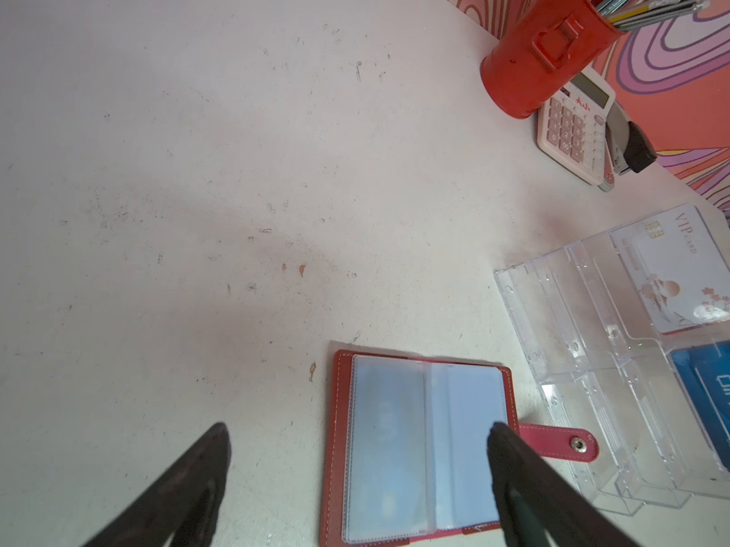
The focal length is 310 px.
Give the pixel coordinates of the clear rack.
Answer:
[558,332]

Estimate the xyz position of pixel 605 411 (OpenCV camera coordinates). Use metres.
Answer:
(0.209, 0.112, 0.271)

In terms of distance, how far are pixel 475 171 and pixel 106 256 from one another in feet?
1.047

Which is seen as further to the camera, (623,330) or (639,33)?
(639,33)

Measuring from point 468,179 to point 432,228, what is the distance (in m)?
0.080

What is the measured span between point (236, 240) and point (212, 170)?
49 millimetres

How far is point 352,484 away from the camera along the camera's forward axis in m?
0.183

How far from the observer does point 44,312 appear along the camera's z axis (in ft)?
0.488

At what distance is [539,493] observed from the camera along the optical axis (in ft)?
0.232

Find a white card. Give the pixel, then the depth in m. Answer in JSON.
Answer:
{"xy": [677, 270], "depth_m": 0.255}

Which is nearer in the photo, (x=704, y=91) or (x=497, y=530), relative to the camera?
(x=497, y=530)

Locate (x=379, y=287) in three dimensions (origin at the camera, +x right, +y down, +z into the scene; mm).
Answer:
(11, 10, 235)

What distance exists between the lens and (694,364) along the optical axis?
250 mm

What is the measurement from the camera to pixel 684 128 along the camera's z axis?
537 millimetres

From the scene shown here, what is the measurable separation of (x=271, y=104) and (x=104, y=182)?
0.417 ft

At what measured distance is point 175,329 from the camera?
17.1cm

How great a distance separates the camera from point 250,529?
161mm

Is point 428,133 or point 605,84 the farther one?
point 605,84

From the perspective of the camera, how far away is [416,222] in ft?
0.886
